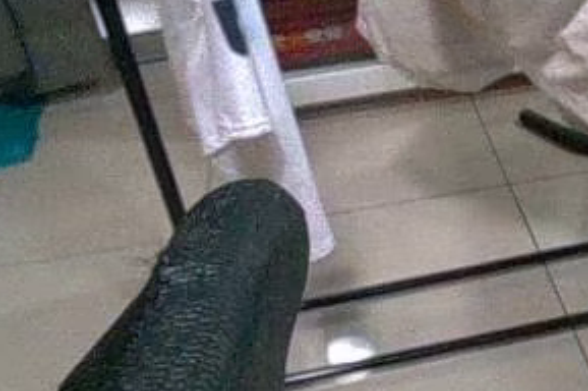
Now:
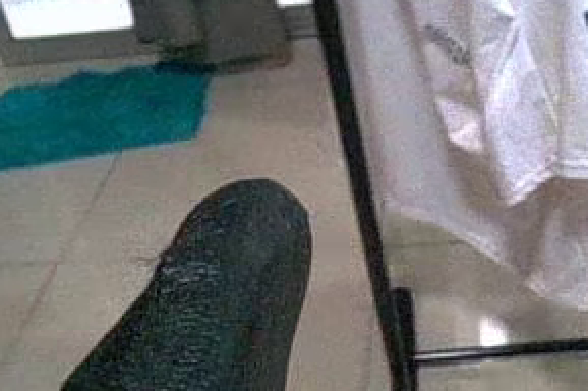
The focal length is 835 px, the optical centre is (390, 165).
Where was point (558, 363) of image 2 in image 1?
[358, 311]
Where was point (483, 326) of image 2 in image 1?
hidden
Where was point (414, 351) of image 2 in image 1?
hidden
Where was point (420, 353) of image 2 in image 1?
hidden
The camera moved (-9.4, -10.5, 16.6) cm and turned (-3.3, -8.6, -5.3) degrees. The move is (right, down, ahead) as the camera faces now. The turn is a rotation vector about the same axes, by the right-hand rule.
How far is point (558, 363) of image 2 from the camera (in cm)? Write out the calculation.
In image 1: (358, 311)
Lens distortion: small
With the camera's turn undone = (358, 311) rotated by (3.3, 8.6, 5.3) degrees = (472, 265)
Parallax in y = 265 - 363 = -98 px
Pixels from centre = 265 - 165 = 100 px
Depth = (focal length × move down - pixels from centre × move ahead) / parallax = (835 × (-10.5) - 100 × 16.6) / (-98) = (-8767.5 - 1660) / (-98) = -10427.5 / (-98) = 106.4 cm
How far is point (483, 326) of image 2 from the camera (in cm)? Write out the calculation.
In image 1: hidden, so can't triangulate
Estimated depth ≈ 112.7 cm
